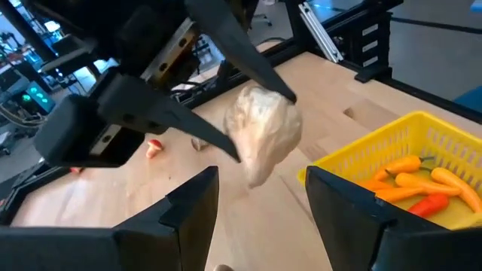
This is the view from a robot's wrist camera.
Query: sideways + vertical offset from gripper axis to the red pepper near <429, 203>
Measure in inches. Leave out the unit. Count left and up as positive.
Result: -6, -3
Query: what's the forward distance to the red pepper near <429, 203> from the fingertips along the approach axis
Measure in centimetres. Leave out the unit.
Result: 9
